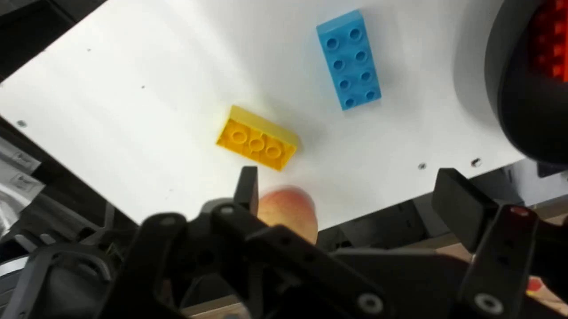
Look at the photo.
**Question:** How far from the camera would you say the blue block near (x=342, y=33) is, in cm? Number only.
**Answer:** 23.3

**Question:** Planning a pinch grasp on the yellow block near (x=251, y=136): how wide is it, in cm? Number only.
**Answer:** 3.9

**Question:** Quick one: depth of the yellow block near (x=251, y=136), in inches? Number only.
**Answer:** 11.3

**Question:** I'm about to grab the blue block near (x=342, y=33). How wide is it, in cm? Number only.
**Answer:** 3.3

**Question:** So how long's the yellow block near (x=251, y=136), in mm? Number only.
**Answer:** 65

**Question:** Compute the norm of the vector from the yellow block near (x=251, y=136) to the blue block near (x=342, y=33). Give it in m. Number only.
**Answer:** 0.113

